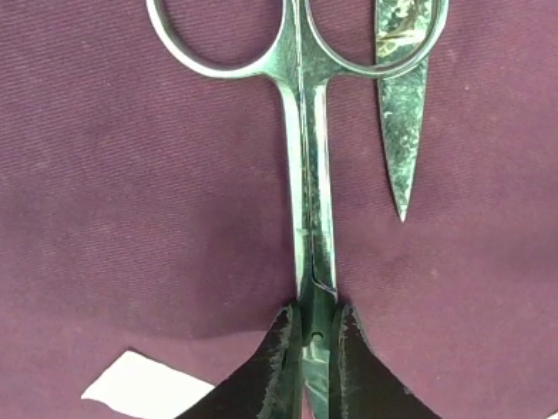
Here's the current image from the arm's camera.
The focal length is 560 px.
### How much more depth does the point at (222, 314) have than the point at (24, 60)?
34 mm

### Between the point at (400, 250) and the point at (266, 67), which is further from where the shot was taken?
the point at (400, 250)

### What's the spatial distance between the scissors at (309, 143) and the point at (222, 314)?
54 mm

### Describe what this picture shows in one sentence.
A dark two-fingered gripper is at a pair of silver metal scissors on a purple cloth, with a pointed metal blade beside them and a white piece at the lower left.

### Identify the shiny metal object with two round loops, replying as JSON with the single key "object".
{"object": "scissors"}

### The scissors at (309, 143) are how far from the camera?
119 mm

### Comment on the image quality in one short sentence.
The picture is fairly well lit but slightly soft and grainy.

